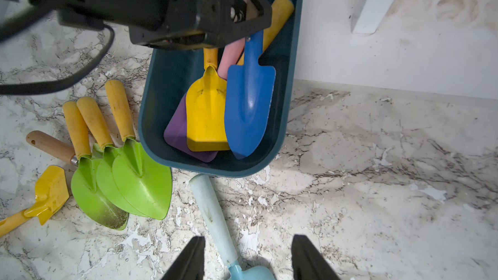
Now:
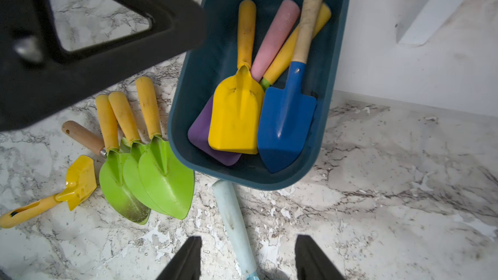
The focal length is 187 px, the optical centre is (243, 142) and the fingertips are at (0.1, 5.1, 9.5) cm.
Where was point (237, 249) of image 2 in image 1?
[217, 241]
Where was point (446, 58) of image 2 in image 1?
[393, 44]
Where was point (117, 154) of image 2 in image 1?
[89, 161]
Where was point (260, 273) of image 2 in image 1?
[242, 262]
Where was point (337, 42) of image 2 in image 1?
[295, 27]
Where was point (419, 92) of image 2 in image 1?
[373, 76]
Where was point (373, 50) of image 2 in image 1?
[331, 40]
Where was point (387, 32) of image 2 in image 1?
[343, 23]
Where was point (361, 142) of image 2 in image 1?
[326, 126]
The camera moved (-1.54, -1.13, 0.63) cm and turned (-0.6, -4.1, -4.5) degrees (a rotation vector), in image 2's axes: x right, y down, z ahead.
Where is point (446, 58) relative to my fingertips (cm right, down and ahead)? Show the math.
In image 1: (393, 44)
Lens distortion: small
With the camera's turn undone = (393, 44) rotated by (0.6, 4.1, 4.5) degrees = (425, 48)
Disparity in x = 425 - 446 = -21 px
Pixels from centre = 425 - 243 = 182 px
Depth = (focal length · move right - pixels from centre · move ahead) / disparity = (187 · (-1.54) - 182 · 0.63) / (-21) = (-287.98 - 114.66) / (-21) = -402.64 / (-21) = 19.2 cm
Right of the camera ≈ 21.0 cm
Down from the camera ≈ -8.1 cm
From the fingertips = (right, down, depth) - fingertips = (21.0, -8.1, 19.2) - (0.1, 5.1, 9.5) = (20.9, -13.2, 9.7) cm
Between the fingers? no
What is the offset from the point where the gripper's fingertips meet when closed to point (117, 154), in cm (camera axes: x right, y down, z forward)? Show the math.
In image 1: (89, 161)
Lens distortion: small
With the camera's turn undone = (89, 161) rotated by (0.6, 4.1, 4.5) degrees = (109, 147)
Disparity in x = 109 - 117 = -8 px, too small to triangulate
Depth ≈ 27.9 cm
Right of the camera = (x - centre x) · depth / focal length = (117 - 243) · 27.9 / 187 = -18.8 cm
Down from the camera = (y - centre y) · depth / focal length = (154 - 142) · 27.9 / 187 = 1.8 cm
From the fingertips = (right, down, depth) - fingertips = (-18.8, 1.8, 27.9) - (0.1, 5.1, 9.5) = (-18.9, -3.3, 18.4) cm
Between the fingers? no
